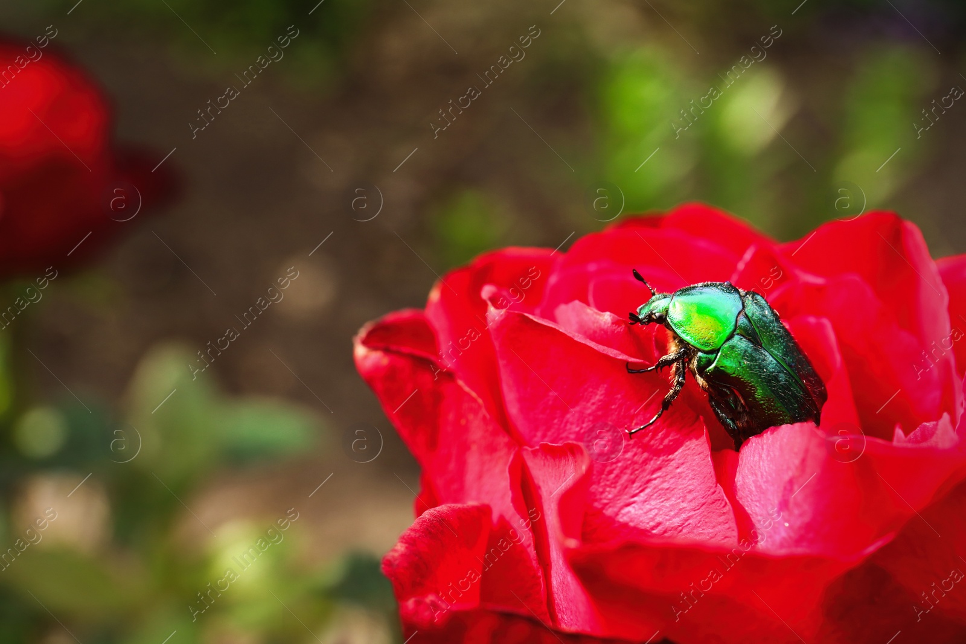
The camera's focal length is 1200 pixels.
From the lens, the green beetle at [733, 358] is about 9.6 cm away.
